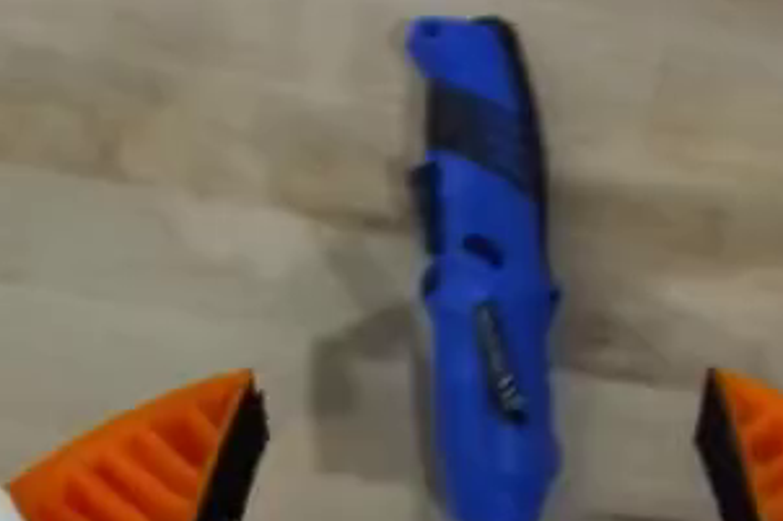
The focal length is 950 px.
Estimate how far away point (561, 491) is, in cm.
41.3
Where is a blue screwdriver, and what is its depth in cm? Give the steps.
Position in the image: (486, 301)
Endpoints: (420, 302), (555, 292)
Size in pixels = √((555 − 420)² + (302 − 292)²) = 135 px
True size ≈ 5.4 cm
Depth = focal length × true size ÷ size in pixels = 950 × 5.4 ÷ 135 = 38.0 cm
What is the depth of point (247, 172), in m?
0.396
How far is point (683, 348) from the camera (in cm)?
41.7
